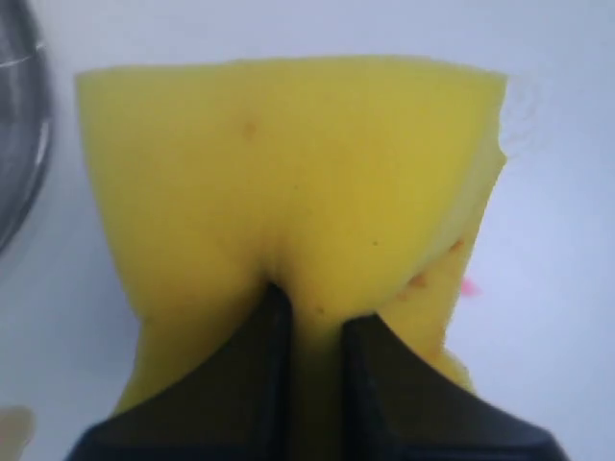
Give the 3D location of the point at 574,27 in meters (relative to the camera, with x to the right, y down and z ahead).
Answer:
(0.137, -0.094, 0.245)

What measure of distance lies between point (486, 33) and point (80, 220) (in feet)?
0.752

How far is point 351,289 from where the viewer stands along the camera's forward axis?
111 millimetres

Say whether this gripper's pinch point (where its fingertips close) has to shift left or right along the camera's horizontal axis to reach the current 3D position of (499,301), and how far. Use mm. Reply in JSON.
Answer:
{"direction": "right", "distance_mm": 94}

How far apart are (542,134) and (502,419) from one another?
21.3 centimetres

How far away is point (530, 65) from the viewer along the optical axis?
244mm

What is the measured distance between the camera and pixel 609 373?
23.0 centimetres

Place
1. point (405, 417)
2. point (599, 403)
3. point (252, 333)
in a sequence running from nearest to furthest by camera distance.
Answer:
point (405, 417)
point (252, 333)
point (599, 403)

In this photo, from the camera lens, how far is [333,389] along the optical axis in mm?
103

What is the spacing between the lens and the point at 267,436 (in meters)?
0.058

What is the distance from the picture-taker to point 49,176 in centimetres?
24.4

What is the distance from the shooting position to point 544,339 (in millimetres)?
232

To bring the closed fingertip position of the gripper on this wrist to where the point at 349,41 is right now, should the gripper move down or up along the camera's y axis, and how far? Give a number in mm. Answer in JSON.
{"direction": "up", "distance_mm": 122}

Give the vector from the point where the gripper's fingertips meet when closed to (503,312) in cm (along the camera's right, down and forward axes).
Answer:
(9.5, 1.6, 11.4)

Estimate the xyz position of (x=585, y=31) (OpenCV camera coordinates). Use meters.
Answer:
(0.143, -0.092, 0.245)

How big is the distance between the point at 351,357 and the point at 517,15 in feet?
0.750

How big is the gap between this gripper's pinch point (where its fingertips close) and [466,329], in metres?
0.140

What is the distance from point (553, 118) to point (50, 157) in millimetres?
257

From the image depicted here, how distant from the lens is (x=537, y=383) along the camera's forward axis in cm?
23.0

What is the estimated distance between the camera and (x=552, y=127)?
0.791 feet

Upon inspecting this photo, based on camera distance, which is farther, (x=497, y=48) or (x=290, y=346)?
(x=497, y=48)

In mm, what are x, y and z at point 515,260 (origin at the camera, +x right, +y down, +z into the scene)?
(104, 25, 236)

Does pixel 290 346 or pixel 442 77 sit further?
pixel 442 77

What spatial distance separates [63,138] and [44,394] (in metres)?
0.128

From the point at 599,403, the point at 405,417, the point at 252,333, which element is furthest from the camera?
the point at 599,403

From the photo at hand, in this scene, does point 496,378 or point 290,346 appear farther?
point 496,378

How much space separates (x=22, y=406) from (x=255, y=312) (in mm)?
204
